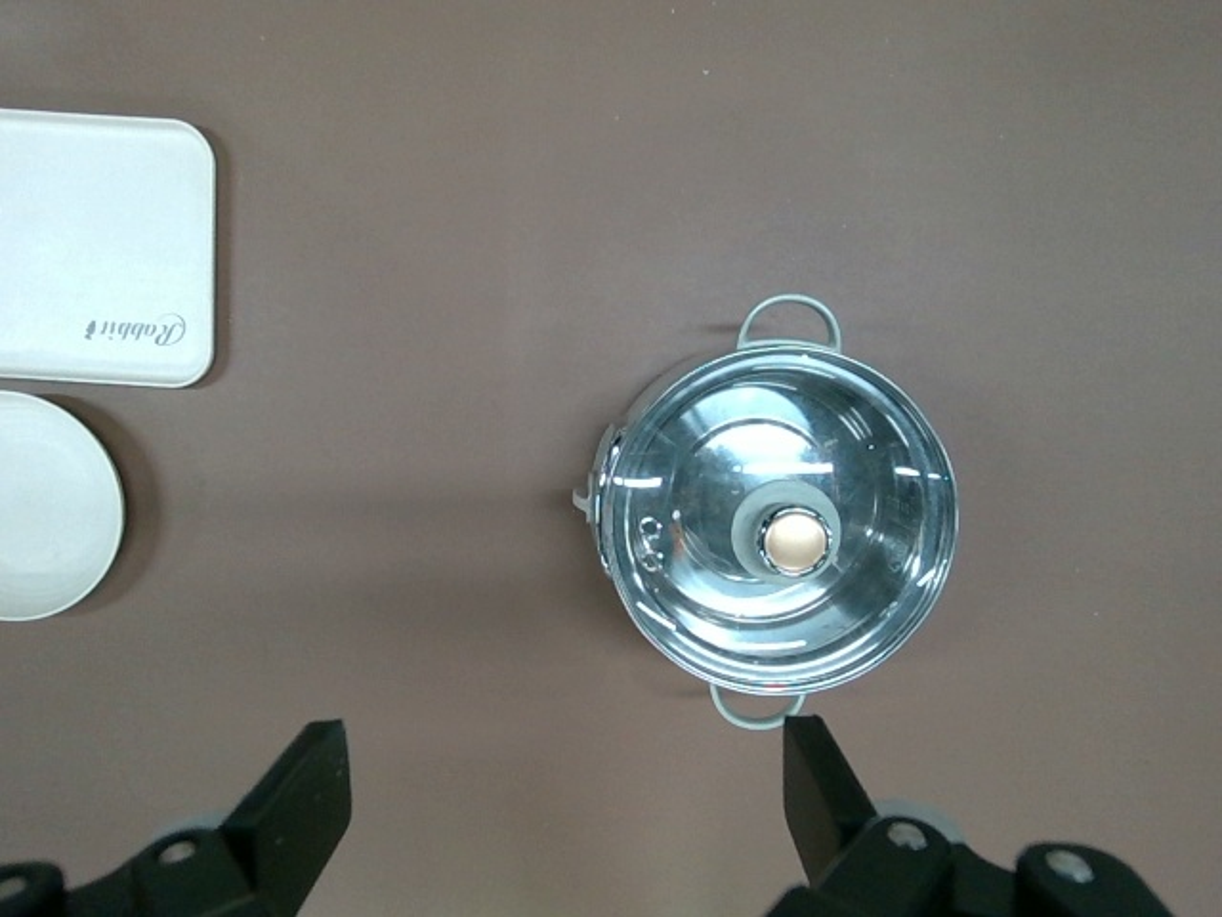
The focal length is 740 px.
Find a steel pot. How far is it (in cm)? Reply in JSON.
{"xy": [770, 511], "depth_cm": 46.1}
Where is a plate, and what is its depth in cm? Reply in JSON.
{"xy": [62, 491], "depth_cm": 63.5}
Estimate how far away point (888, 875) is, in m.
0.095
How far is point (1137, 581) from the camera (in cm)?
63.2
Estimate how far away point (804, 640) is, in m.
0.553
